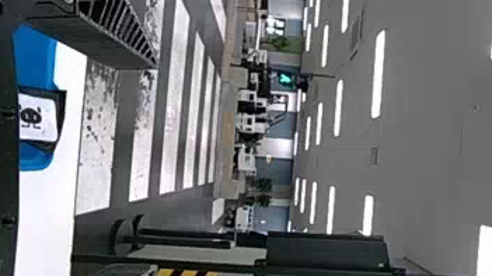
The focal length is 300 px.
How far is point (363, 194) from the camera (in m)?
4.558
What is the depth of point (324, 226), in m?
6.842
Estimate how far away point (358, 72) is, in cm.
523.7
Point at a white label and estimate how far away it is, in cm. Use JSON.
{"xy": [38, 129], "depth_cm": 38.2}
